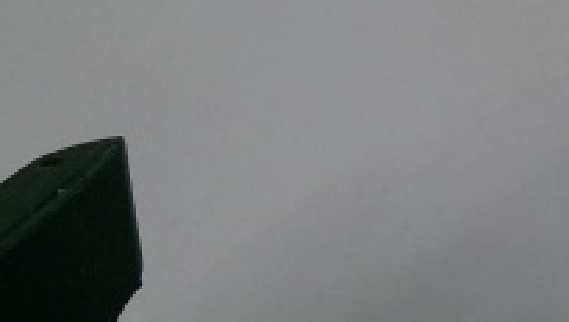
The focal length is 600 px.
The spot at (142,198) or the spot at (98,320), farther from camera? The spot at (142,198), I'd say.
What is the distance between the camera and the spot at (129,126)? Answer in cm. Approximately 23.6 cm.
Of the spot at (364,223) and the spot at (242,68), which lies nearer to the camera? The spot at (364,223).
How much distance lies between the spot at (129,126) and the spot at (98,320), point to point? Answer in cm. 15.7 cm or so.
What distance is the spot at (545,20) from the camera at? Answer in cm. I'd say 19.1 cm.
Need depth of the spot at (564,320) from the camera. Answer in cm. Maybe 14.2 cm.
